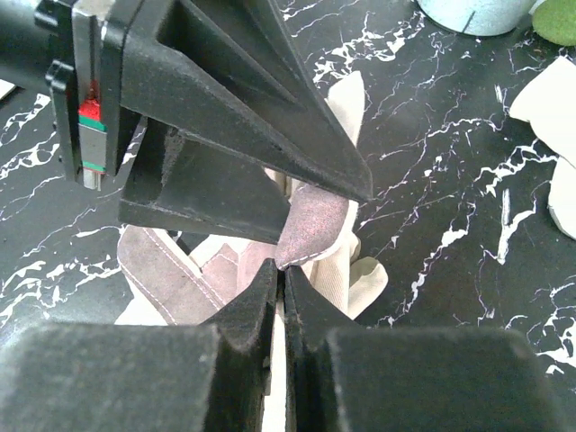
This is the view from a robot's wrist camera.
Question: Less than 5 inches between the lens and point <60, 260>? Yes or no?
Answer: No

Question: Which is the more distant of point <238, 284> and point <473, 177>? Tell me briefly.
Answer: point <473, 177>

Question: I want to know how far point <296, 32> is from the camera. Tell me briefly.
Answer: 16.8 inches from the camera.

Question: Please compute the straight-line distance between point <485, 168> and point <78, 275>. Tell me briefly.
Answer: Estimated: 15.4 inches.

Question: What distance separates point <485, 168> from the camera? Tell me briefly.
Answer: 13.8 inches or so.

Question: In this picture, how far from the camera is point <258, 191>? Tell me briefly.
Answer: Roughly 6.1 inches.

Question: What depth does the camera see point <78, 275> at? Tell me briefly.
Answer: Maybe 11.5 inches.

